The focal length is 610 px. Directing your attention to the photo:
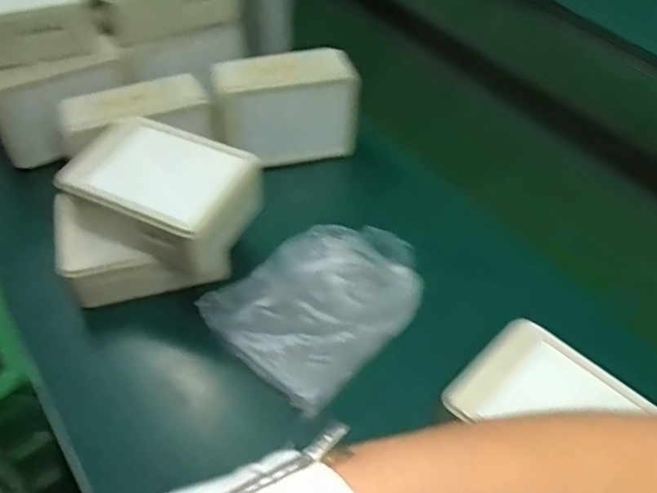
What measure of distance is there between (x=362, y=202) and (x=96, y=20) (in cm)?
35.4

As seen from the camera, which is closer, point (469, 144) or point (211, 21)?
point (211, 21)

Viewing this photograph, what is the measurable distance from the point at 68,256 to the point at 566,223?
23.94 inches

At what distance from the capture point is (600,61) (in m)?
0.740

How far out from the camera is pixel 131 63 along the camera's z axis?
2.151 feet

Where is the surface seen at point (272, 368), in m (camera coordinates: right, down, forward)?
(-0.046, 0.099, 0.496)

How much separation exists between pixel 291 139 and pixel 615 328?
51.8 cm

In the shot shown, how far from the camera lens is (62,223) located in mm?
511

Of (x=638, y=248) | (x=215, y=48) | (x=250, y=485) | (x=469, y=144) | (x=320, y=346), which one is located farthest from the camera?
(x=638, y=248)

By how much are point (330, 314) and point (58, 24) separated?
16.07 inches

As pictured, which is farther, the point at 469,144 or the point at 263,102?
the point at 469,144

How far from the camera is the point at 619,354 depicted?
32.81 inches

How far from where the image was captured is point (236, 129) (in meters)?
0.594

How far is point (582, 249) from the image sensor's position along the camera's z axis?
0.818m

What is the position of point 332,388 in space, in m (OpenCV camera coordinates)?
(0.003, 0.115, 0.495)

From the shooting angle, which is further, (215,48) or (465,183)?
(465,183)

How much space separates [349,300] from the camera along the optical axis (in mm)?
535

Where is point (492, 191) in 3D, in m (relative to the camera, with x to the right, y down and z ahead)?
(0.202, -0.068, 0.769)

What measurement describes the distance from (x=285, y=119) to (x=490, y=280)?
368 millimetres

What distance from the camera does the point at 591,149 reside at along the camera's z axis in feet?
2.560

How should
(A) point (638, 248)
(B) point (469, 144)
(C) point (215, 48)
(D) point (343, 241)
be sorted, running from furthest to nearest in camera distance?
(A) point (638, 248), (B) point (469, 144), (C) point (215, 48), (D) point (343, 241)

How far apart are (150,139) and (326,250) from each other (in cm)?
18.5

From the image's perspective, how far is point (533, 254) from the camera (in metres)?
0.809
